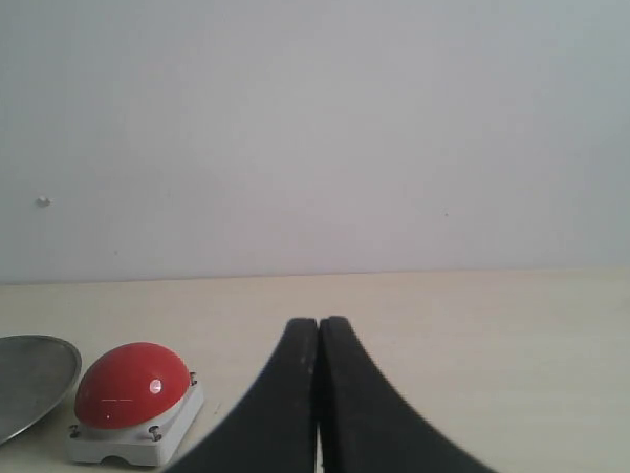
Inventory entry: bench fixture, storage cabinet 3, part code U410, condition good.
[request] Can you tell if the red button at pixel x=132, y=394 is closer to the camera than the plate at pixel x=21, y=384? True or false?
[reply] True
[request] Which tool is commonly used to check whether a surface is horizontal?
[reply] A spirit level
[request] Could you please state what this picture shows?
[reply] The picture shows a red dome on a white base beside a partly visible grey metallic round object on a pale tabletop, with a dark pointed shape in the foreground and a plain wall behind.
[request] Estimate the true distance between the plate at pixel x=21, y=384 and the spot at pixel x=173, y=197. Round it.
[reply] 28 cm
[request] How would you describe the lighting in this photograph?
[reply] Soft and fairly even
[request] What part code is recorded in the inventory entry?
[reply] U410
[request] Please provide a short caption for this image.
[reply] Tabletop scene against a plain wall
